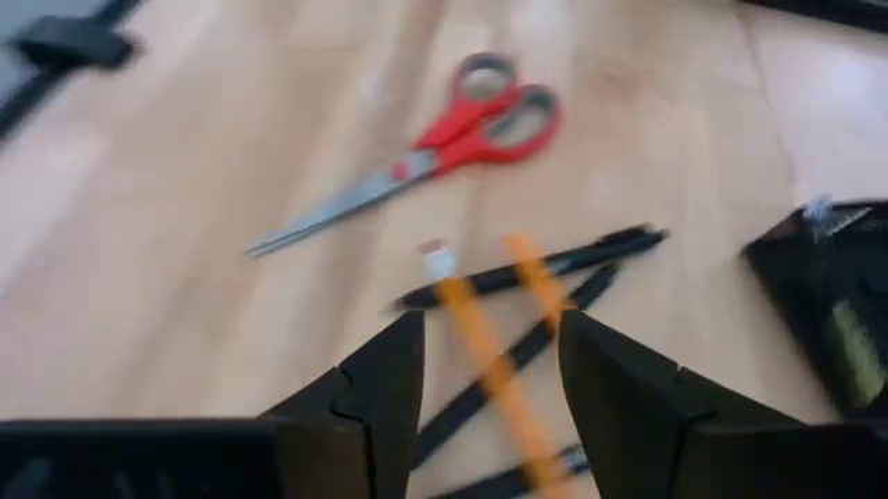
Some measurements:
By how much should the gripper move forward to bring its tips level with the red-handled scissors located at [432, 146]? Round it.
14 cm
